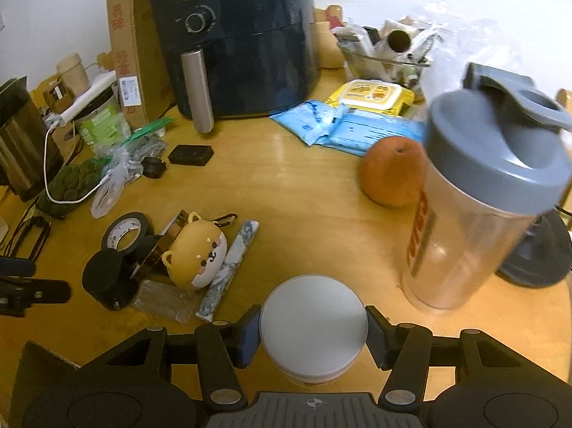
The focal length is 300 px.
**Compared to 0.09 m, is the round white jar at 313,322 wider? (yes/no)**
No

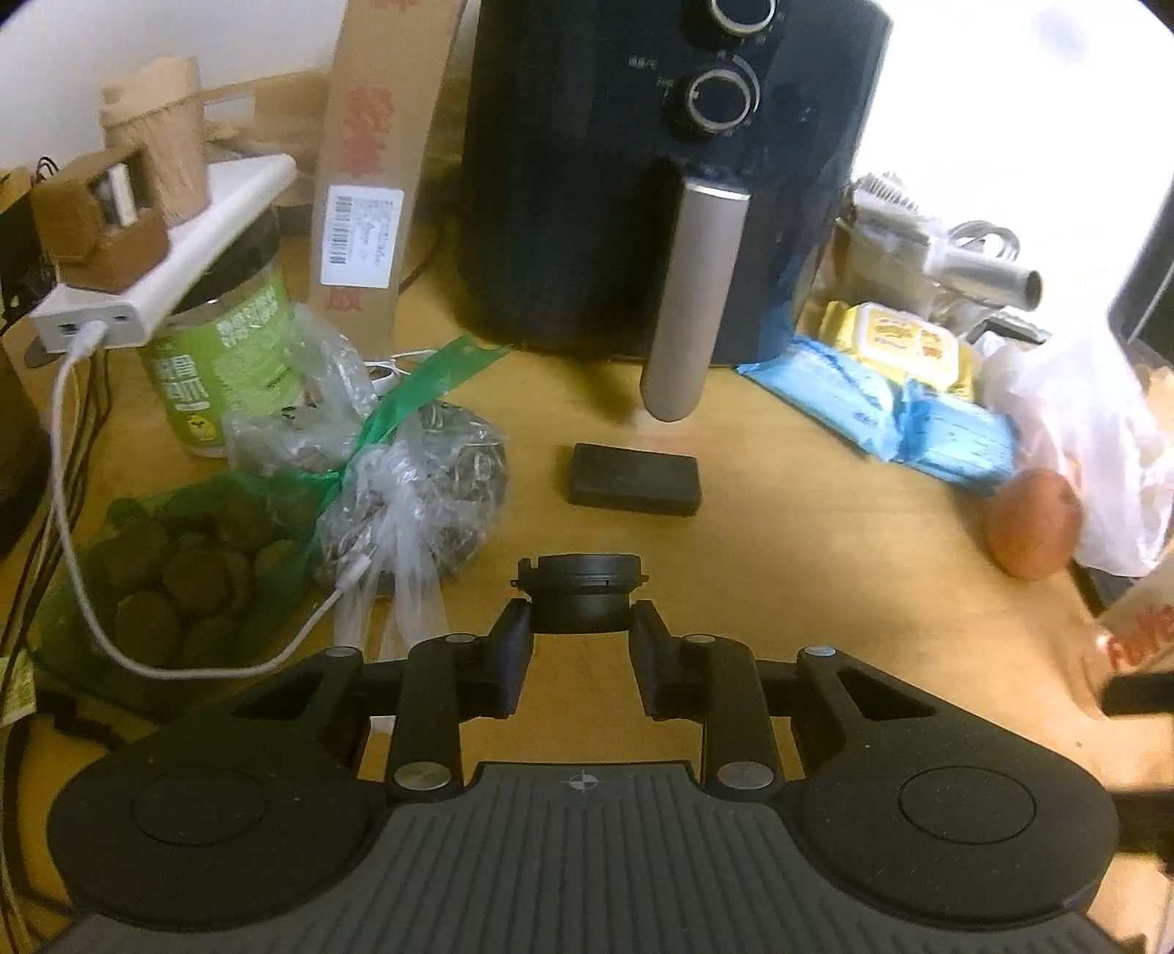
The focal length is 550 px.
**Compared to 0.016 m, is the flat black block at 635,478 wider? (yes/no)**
Yes

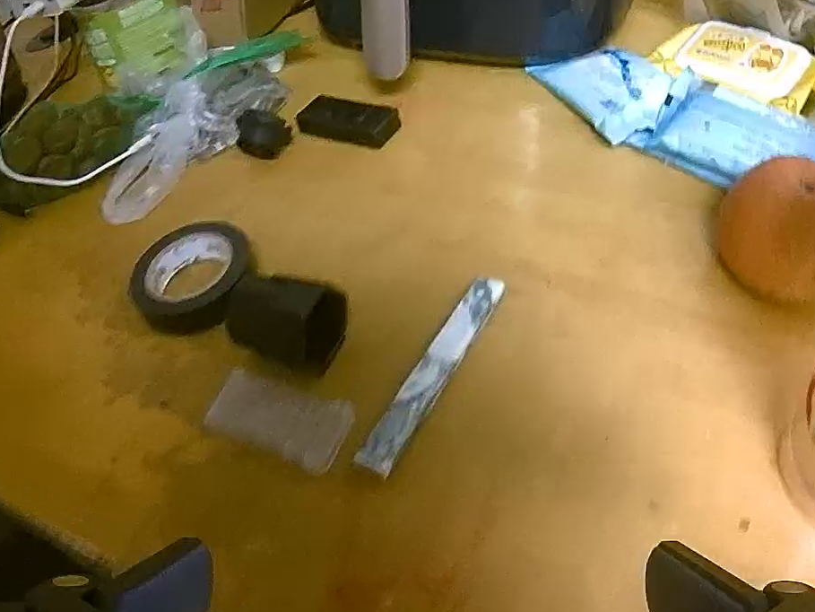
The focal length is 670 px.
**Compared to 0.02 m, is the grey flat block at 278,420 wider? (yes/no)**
Yes

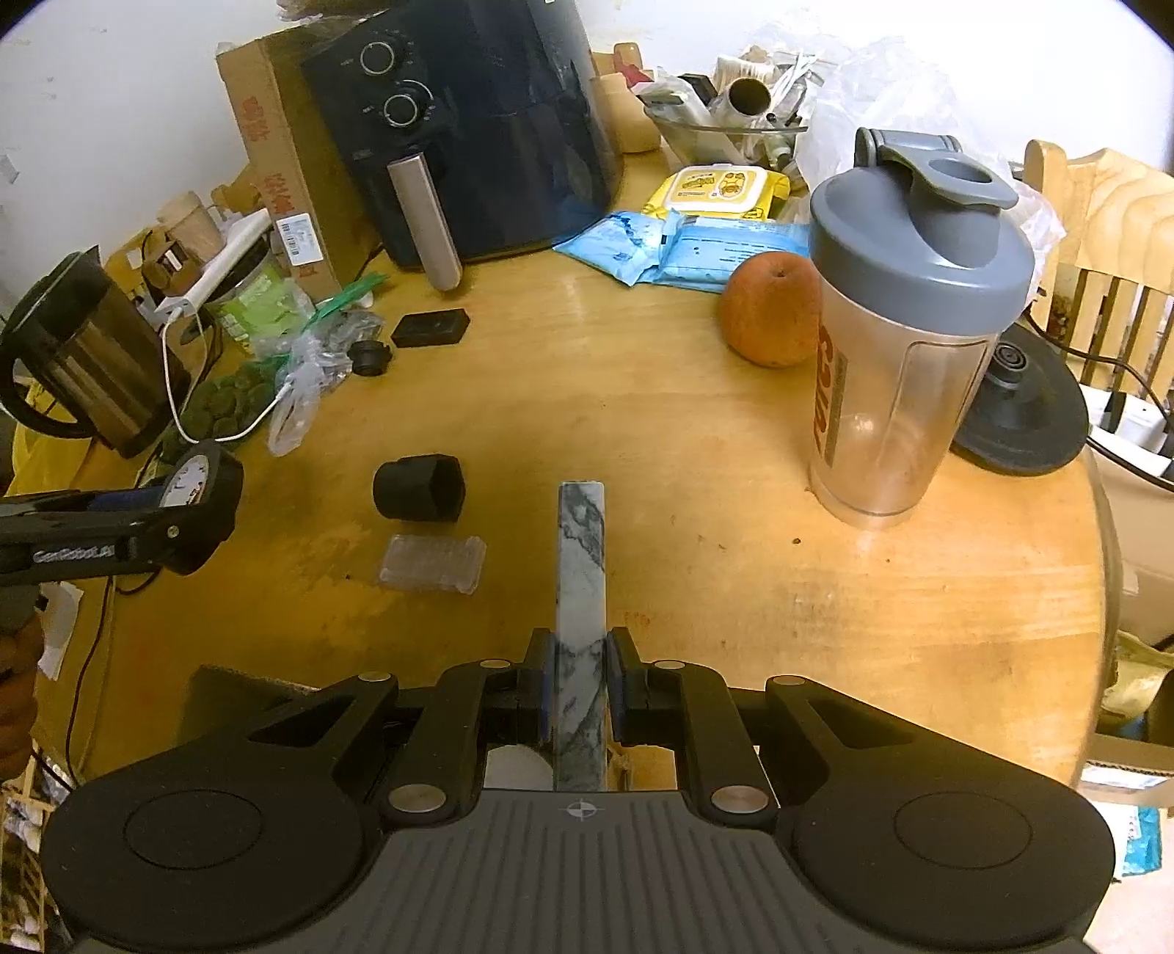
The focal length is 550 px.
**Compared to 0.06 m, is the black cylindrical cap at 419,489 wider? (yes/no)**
No

